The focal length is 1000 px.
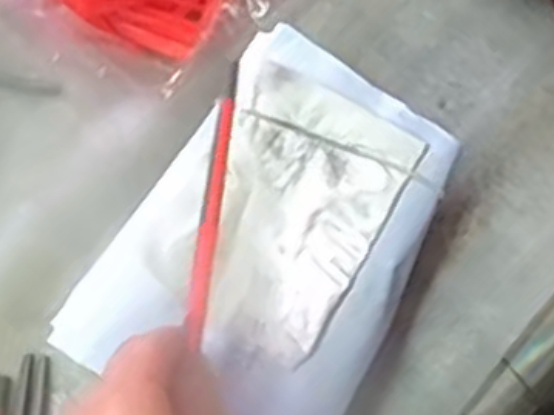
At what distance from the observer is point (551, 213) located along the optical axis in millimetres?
375

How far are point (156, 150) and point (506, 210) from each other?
0.430 feet

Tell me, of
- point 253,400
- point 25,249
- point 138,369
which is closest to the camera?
point 138,369

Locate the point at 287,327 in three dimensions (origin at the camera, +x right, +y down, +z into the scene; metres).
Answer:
(0.003, 0.038, 0.315)

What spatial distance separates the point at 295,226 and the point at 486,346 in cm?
8.9

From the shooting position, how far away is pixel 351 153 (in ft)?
1.094

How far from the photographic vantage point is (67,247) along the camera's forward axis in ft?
1.185

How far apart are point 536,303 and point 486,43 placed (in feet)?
0.338

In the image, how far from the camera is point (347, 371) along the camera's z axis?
1.033 ft

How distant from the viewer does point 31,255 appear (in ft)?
1.177

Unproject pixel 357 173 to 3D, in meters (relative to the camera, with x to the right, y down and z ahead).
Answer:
(0.026, -0.011, 0.331)

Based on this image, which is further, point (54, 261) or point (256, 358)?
point (54, 261)

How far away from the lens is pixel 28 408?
34.9 cm

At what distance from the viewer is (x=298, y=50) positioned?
0.344 m

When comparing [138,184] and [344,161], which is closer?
[344,161]

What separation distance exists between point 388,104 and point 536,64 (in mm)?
79

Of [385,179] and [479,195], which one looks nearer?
[385,179]

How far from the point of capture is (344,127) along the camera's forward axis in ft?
1.101

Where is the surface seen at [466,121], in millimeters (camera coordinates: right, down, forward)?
(71, -33, 381)

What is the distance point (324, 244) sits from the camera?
323 millimetres

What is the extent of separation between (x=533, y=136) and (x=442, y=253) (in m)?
0.059

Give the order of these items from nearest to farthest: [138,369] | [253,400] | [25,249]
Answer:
[138,369]
[253,400]
[25,249]

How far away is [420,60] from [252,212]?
0.108 meters
